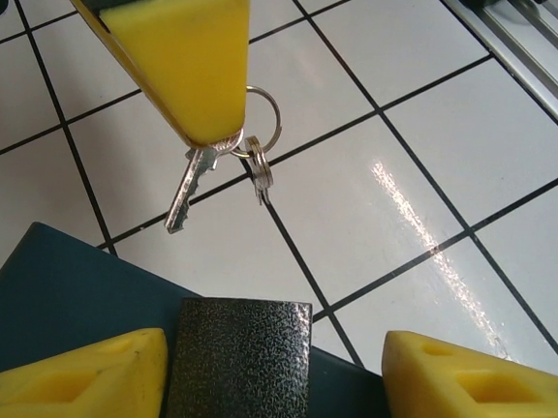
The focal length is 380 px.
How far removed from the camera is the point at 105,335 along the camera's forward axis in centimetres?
9.7

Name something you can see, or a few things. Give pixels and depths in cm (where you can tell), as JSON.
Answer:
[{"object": "key", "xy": [187, 191], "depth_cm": 10.0}, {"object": "dark speckled padlock", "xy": [242, 364], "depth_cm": 8.4}, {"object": "ring", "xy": [263, 121]}, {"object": "blue box", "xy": [48, 285], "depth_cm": 10.2}]

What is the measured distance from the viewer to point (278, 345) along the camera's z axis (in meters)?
0.086

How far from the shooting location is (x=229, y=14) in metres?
0.089

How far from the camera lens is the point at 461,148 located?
0.843 feet

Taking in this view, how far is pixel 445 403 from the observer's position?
0.065 meters

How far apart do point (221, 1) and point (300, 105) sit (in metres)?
0.187

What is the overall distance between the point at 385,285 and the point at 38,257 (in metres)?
0.180

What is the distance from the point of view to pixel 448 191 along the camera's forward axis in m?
0.246

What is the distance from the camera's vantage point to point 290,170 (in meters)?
0.253

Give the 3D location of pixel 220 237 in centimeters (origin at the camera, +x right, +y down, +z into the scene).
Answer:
(-3.6, 1.8, 23.8)

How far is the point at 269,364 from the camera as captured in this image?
0.277 ft

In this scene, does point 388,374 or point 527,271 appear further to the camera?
point 527,271

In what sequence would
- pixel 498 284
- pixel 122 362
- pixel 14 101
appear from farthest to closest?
pixel 14 101 → pixel 498 284 → pixel 122 362

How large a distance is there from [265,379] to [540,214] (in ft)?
0.756

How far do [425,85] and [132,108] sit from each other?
0.692ft

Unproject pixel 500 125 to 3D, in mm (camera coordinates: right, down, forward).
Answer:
(151, -57, 263)

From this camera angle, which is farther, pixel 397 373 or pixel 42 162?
pixel 42 162
